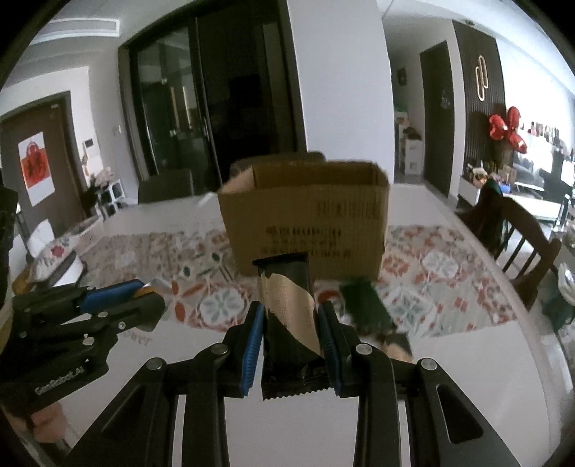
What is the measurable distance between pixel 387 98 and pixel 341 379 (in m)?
1.544

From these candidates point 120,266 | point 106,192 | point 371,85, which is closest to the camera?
point 120,266

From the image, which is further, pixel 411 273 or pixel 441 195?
pixel 441 195

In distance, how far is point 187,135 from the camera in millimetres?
1510

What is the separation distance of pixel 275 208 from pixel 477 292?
0.342 metres

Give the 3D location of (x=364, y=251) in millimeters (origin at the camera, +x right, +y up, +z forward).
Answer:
(100, -5, 290)

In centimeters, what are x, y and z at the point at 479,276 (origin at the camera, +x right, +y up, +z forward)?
(33.2, -5.1, 28.2)

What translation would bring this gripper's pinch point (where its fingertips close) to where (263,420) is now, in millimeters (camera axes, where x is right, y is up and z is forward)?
(-29, -138, 42)

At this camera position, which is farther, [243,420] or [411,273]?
[411,273]

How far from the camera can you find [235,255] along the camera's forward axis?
1.142 feet

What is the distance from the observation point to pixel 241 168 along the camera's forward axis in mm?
782

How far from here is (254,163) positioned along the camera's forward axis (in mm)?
776

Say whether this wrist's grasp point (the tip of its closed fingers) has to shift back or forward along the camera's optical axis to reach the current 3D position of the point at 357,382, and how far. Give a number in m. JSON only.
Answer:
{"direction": "back", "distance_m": 0.064}

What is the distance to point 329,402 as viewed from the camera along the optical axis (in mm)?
182

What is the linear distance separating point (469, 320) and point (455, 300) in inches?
1.71

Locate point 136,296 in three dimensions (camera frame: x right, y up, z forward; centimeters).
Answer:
(-10.0, -3.2, 11.5)

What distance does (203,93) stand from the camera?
1.285m

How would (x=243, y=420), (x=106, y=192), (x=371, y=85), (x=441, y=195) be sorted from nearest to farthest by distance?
(x=243, y=420) < (x=371, y=85) < (x=106, y=192) < (x=441, y=195)

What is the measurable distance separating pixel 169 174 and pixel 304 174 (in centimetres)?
75.8

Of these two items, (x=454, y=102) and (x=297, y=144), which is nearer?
(x=297, y=144)

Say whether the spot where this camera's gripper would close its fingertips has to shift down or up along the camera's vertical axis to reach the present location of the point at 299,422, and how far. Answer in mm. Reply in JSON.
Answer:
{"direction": "down", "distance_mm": 135}

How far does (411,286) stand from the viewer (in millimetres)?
300

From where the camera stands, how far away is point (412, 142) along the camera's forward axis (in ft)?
9.122

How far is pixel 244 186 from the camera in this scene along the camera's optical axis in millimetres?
372

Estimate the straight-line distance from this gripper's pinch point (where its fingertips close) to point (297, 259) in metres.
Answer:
0.030

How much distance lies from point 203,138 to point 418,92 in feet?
10.730

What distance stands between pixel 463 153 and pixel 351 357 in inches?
107.65
